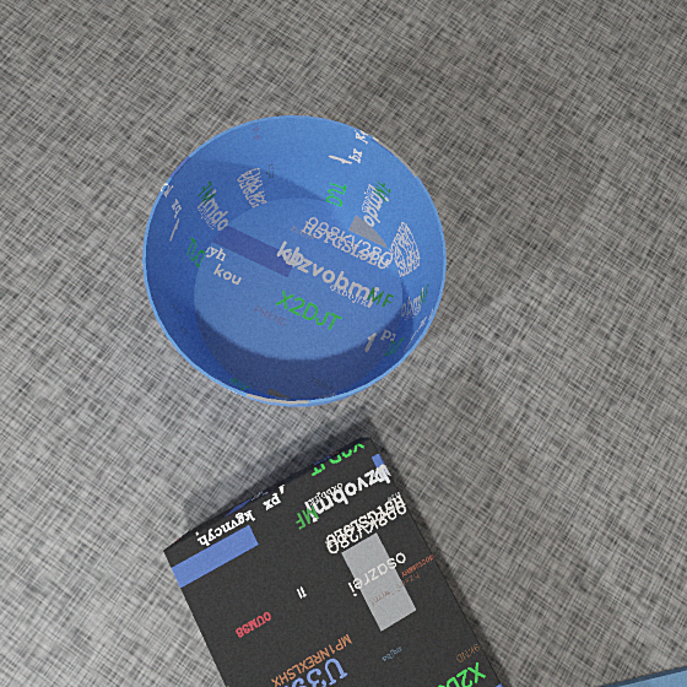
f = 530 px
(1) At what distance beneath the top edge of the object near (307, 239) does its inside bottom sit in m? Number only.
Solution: 0.084
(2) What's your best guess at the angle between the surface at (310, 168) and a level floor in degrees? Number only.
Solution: 84
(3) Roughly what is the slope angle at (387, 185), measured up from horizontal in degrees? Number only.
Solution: 87
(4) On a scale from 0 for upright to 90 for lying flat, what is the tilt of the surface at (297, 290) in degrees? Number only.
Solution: 90
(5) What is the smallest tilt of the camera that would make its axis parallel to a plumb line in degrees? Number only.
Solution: 11
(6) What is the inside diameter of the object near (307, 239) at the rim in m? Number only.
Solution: 0.157
